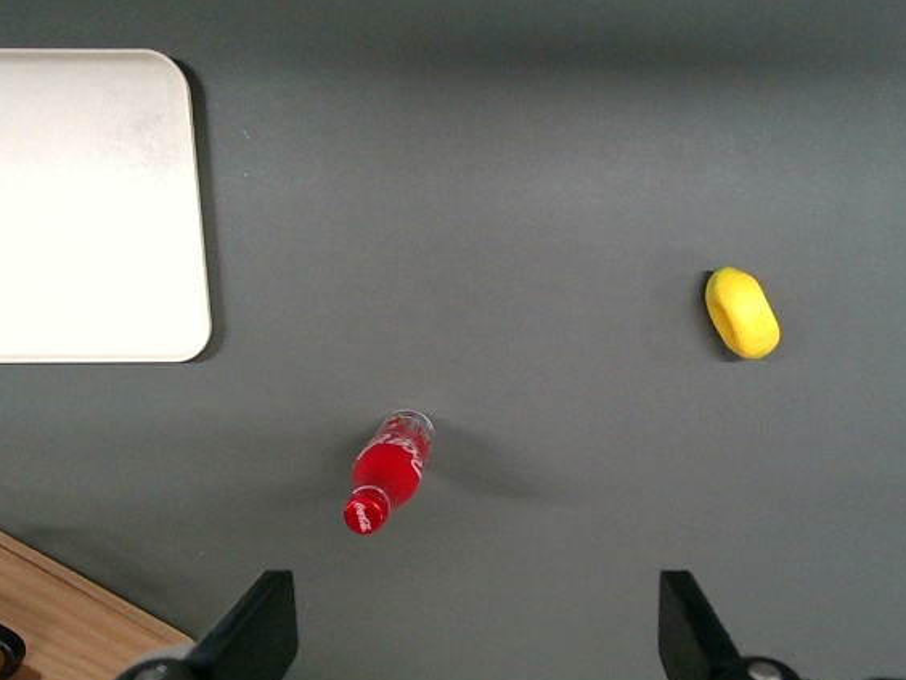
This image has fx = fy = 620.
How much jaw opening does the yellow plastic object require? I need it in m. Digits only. 0.047
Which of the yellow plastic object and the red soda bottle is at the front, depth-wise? red soda bottle
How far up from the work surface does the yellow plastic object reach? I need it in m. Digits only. 0.047
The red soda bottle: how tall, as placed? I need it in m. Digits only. 0.179
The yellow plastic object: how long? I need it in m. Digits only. 0.088
